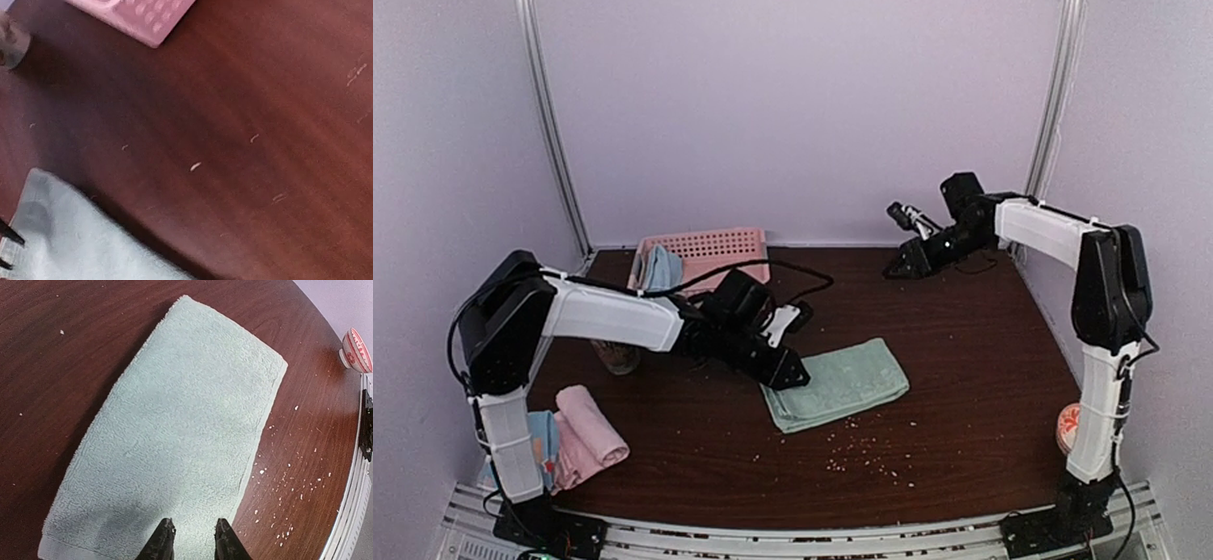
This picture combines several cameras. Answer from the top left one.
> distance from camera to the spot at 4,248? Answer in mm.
338 millimetres.
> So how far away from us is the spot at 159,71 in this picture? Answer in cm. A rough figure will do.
31 centimetres.
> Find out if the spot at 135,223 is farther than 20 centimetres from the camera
Yep.
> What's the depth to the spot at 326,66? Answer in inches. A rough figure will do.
9 inches.
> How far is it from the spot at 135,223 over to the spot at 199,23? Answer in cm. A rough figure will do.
20 centimetres.
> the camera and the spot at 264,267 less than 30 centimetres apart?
Yep.
